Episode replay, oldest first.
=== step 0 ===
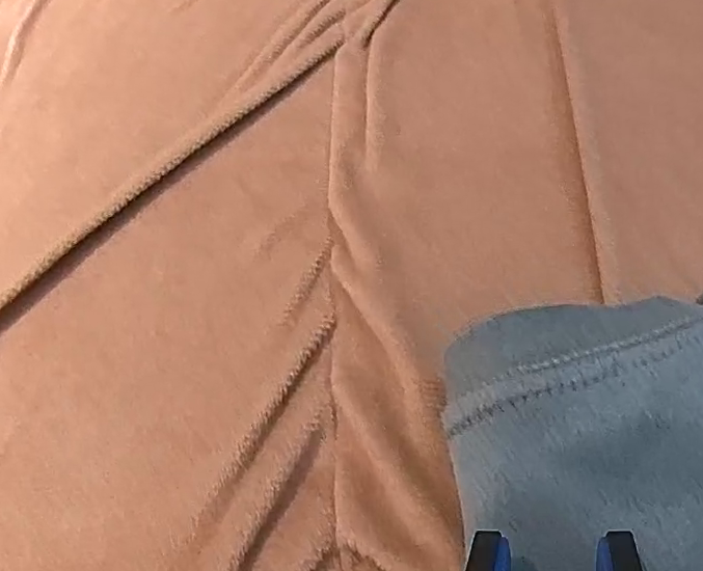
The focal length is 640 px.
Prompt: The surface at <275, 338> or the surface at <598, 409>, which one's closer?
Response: the surface at <598, 409>

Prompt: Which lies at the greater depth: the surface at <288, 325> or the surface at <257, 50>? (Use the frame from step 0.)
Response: the surface at <257, 50>

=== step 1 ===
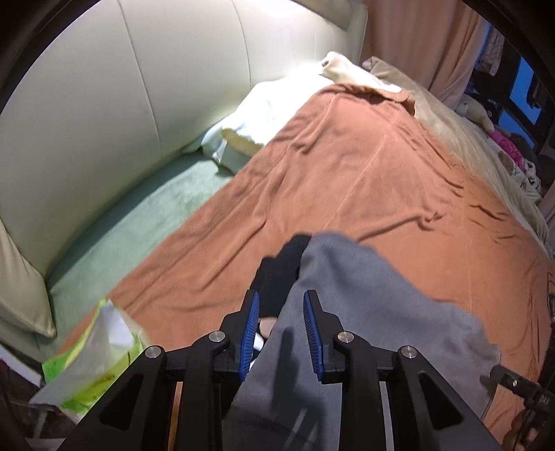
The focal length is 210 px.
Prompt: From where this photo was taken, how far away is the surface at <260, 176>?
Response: 28.3 cm

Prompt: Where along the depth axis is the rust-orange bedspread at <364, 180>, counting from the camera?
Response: 29.8 cm

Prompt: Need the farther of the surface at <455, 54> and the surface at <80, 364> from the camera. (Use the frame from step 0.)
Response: the surface at <455, 54>

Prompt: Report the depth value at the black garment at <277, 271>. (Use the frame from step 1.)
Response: 20.1 cm

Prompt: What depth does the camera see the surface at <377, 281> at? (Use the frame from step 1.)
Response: 17.8 cm

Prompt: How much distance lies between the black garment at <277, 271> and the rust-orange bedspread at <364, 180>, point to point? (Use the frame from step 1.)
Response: 20.2 cm

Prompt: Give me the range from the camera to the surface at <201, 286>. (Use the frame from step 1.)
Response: 21.6 cm

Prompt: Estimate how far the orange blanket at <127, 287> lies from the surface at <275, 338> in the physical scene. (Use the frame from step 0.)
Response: 5.8 cm

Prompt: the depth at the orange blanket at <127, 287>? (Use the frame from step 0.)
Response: 20.4 cm

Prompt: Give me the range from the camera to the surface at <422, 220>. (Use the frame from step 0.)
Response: 20.5 cm

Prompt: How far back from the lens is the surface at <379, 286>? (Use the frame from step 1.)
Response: 17.6 cm

